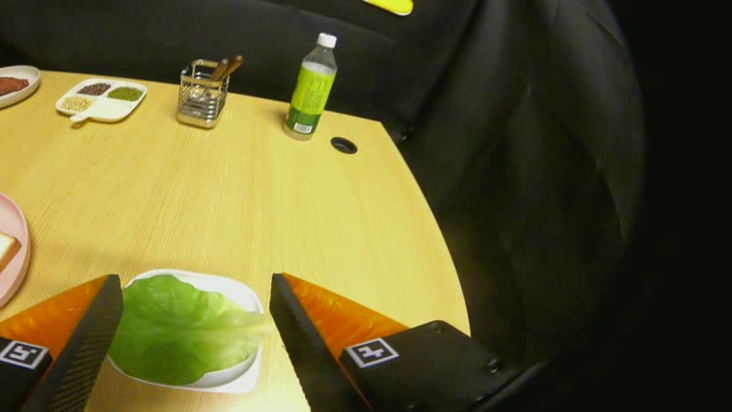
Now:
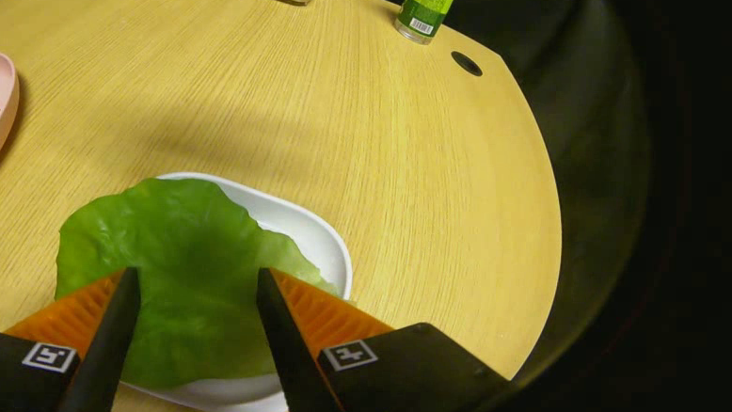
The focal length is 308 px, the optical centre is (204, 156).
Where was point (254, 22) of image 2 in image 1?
[178, 151]
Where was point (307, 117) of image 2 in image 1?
[223, 225]
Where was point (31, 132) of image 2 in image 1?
[39, 257]
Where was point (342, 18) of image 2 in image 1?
[241, 133]
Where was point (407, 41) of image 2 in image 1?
[293, 142]
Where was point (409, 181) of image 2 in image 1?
[299, 253]
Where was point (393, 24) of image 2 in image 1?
[282, 128]
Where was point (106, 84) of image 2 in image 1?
[84, 215]
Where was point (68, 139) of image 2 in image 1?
[70, 258]
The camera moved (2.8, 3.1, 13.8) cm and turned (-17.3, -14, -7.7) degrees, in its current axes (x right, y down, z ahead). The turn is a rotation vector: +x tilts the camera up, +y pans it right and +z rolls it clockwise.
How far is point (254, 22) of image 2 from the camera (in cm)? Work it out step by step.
Match in image 1: (178, 151)
Lens distortion: too large to triangulate
Depth by eye ≈ 32.8 cm
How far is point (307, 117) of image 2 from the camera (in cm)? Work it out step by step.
Match in image 1: (223, 225)
Lens distortion: too large to triangulate
Depth by eye ≈ 24.3 cm
